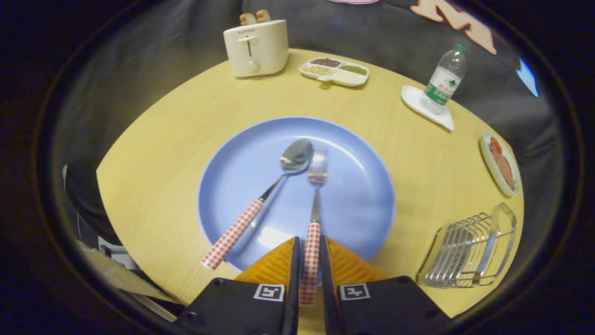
[request] Find the distance between the point at (190, 161) and the camera.
[reply] 23.4 cm
[request] From this vantage point, how far off is the point at (387, 66)?
[reply] 45.5 cm
[request] What depth does the camera see the point at (393, 79) at?
[reply] 36.6 cm
[request] What is the distance between the camera and the point at (312, 190)?
[reply] 19.0 cm
[request] Please tell me the depth of the point at (319, 110) as seen from the camera.
[reply] 27.9 cm
[request] How far away from the viewer does the point at (330, 60) sit?
[reply] 39.3 cm
